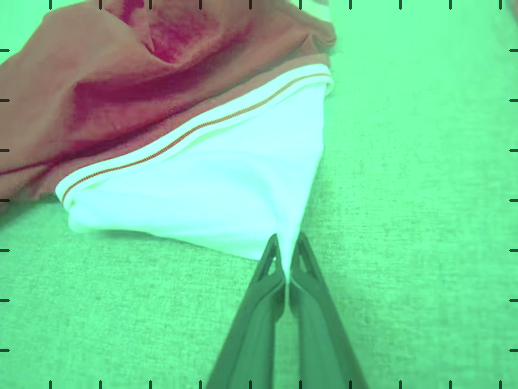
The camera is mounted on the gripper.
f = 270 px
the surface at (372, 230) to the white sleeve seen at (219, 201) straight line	6.3 centimetres
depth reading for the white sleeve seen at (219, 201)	11.5 centimetres
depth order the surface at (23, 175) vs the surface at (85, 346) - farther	the surface at (23, 175)
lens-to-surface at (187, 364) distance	10.0 centimetres
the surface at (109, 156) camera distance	14.8 centimetres
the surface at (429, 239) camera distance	9.2 centimetres
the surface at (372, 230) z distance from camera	9.9 centimetres
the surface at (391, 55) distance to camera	14.8 centimetres
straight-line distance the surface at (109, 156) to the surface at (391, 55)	16.7 centimetres
